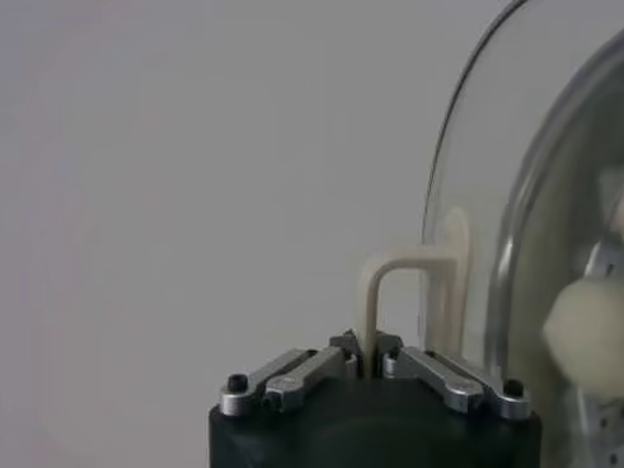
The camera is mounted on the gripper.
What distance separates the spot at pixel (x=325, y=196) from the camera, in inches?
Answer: 18.3 in
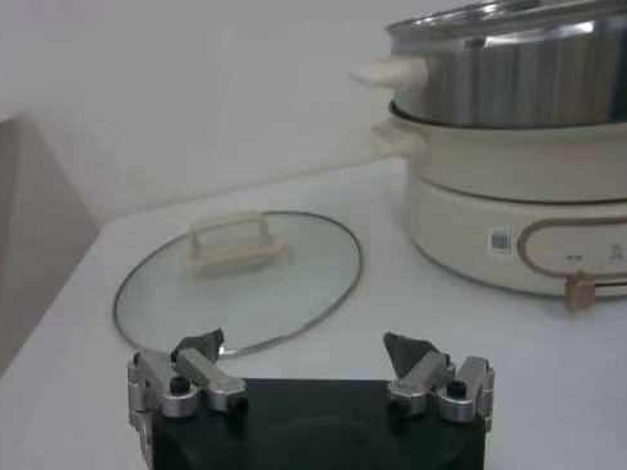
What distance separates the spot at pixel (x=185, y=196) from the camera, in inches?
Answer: 27.5 in
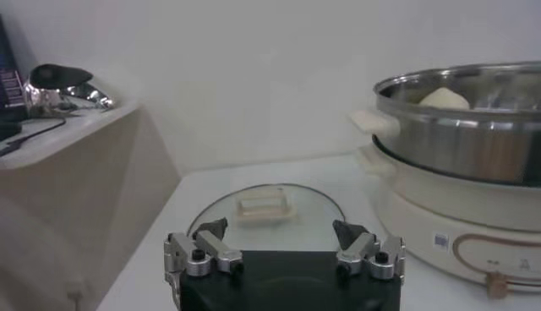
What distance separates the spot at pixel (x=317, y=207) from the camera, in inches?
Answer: 20.4 in
